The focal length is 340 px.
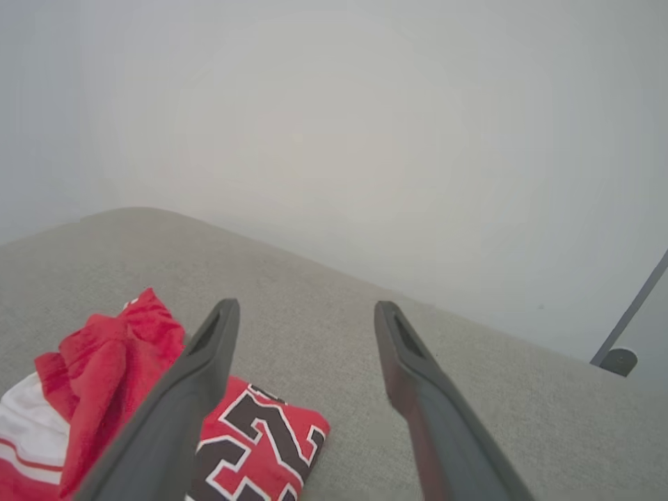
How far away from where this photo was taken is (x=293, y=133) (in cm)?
66.7

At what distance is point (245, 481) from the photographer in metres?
0.18

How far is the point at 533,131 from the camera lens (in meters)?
0.51

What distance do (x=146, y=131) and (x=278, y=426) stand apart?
2.744 feet

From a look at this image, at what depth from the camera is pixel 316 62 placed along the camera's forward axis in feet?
1.96

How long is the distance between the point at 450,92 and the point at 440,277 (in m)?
0.30

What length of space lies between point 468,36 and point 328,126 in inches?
9.67

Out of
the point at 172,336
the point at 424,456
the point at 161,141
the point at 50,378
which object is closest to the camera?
the point at 424,456

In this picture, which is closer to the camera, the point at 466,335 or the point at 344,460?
the point at 344,460

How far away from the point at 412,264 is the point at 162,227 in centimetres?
45.2

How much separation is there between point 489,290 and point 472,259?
0.06 meters

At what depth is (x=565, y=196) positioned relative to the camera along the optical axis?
1.692 ft

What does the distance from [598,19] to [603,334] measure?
1.443 feet

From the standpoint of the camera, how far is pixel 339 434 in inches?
9.87

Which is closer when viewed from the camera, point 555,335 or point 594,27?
point 594,27

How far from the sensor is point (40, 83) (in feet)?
2.70

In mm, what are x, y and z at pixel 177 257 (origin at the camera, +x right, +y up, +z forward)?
(-219, -8, 461)

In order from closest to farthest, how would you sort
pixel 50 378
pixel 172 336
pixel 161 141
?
pixel 50 378, pixel 172 336, pixel 161 141

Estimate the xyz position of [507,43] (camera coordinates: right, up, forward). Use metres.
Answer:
(0.226, 0.271, 0.482)

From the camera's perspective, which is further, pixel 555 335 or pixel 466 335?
pixel 555 335

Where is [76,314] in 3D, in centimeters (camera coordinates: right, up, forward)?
(-27.2, -6.6, 33.2)

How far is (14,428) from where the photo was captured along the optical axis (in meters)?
0.20

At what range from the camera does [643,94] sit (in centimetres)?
44.1
